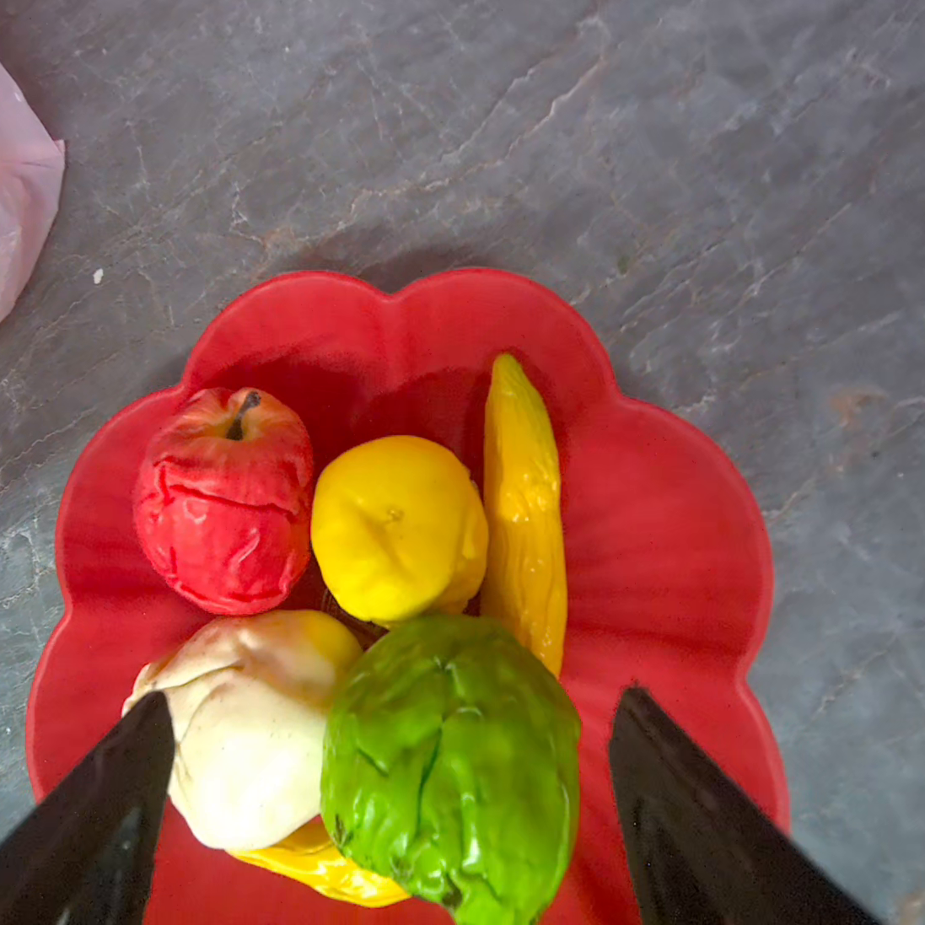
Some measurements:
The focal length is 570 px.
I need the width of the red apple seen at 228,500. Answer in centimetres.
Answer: About 5.7 cm.
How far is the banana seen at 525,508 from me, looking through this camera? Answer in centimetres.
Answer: About 20.1 cm from the camera.
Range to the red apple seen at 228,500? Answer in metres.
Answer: I'd say 0.179 m.
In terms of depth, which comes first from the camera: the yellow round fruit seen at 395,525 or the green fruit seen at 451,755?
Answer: the green fruit
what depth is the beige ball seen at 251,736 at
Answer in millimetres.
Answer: 173 mm.
